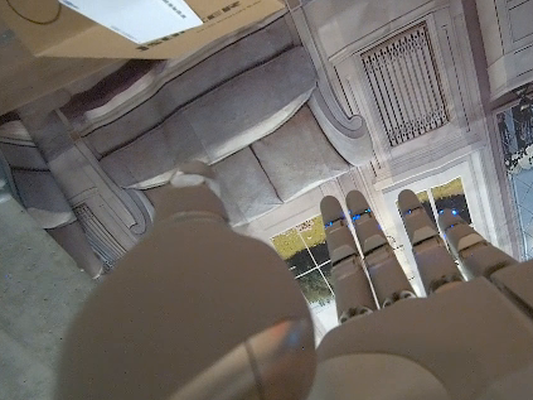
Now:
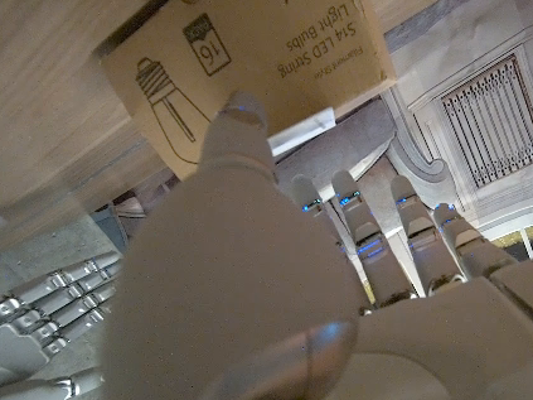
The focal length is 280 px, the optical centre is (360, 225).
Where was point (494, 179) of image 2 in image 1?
[405, 140]
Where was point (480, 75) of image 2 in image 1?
[395, 36]
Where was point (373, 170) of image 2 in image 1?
[295, 120]
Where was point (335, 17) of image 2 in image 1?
out of view
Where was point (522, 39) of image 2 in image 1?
[432, 8]
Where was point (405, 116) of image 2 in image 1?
[326, 68]
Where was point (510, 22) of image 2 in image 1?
out of view
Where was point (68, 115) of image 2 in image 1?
out of view
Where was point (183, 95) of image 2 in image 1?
out of view
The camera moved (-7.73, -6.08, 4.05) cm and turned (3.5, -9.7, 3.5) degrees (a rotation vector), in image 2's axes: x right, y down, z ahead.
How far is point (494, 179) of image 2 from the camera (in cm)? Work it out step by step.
In image 1: (405, 140)
Lens distortion: small, but non-square pixels can throw off triangulation
Depth ≈ 58.2 cm
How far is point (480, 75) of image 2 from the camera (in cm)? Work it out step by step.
In image 1: (395, 36)
Lens distortion: small, but non-square pixels can throw off triangulation
Depth ≈ 52.1 cm
